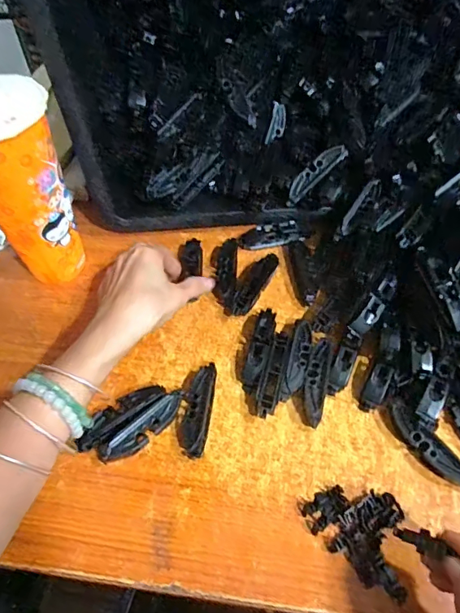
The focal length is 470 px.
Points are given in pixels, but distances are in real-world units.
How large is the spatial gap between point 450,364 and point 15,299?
40.9 cm

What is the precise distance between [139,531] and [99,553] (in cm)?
3.1

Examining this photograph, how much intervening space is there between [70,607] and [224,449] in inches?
26.22

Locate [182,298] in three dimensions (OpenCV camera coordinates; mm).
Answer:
(-41, -7, 398)

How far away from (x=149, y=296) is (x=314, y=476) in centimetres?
19.0

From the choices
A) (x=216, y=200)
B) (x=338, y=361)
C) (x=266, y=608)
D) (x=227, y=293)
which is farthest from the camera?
(x=216, y=200)

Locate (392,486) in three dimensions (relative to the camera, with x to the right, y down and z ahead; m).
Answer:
(0.123, 0.137, 0.355)

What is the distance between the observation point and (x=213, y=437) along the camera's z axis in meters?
0.381

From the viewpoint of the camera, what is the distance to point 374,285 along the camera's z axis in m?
0.415

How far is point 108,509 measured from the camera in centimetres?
35.1

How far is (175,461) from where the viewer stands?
14.59 inches

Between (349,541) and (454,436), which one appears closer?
(349,541)

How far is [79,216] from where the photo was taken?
1.772 feet

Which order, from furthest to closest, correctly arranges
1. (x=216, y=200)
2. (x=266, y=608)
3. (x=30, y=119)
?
(x=216, y=200) > (x=30, y=119) > (x=266, y=608)

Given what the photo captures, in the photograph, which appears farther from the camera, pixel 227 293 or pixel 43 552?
pixel 227 293

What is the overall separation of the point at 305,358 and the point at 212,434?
102 mm

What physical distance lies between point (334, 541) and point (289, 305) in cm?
20.9

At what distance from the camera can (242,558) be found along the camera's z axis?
330 mm

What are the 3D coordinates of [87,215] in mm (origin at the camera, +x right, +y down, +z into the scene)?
(-167, -107, 547)

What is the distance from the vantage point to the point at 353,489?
355 mm

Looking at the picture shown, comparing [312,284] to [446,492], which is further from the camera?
[312,284]

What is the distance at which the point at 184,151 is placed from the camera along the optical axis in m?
0.464

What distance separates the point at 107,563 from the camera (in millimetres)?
330
